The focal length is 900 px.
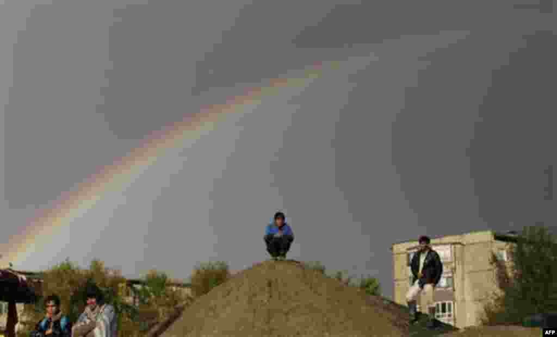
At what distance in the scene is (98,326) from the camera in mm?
15867

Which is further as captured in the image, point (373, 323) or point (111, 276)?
point (111, 276)

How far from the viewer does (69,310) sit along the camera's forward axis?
218 feet

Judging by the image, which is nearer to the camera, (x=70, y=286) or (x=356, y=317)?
(x=356, y=317)

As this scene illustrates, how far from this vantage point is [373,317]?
1010 inches

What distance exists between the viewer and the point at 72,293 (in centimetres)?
6912

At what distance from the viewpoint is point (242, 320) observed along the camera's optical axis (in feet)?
81.7

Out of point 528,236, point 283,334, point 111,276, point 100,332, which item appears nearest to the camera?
point 100,332

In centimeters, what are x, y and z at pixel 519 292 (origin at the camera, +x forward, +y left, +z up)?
(5816, -1554, -797)

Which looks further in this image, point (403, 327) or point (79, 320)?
point (403, 327)

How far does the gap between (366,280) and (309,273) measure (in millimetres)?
51680

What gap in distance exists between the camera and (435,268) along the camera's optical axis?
21.2 meters

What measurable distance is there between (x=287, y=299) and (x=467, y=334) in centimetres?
995

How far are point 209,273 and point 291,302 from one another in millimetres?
45519

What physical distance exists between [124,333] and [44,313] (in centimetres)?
692

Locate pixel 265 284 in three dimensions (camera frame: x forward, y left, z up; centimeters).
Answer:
(2656, 38, -342)

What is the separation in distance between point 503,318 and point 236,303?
32934mm

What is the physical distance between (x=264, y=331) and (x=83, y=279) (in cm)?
4885

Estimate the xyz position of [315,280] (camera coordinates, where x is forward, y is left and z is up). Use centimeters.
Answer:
(2731, -113, -338)

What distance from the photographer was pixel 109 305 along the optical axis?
52.7ft

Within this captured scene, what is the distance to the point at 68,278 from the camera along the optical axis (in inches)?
2749

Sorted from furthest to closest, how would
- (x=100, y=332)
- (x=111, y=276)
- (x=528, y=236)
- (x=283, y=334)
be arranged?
(x=111, y=276)
(x=528, y=236)
(x=283, y=334)
(x=100, y=332)

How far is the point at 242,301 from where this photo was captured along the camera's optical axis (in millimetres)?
26094
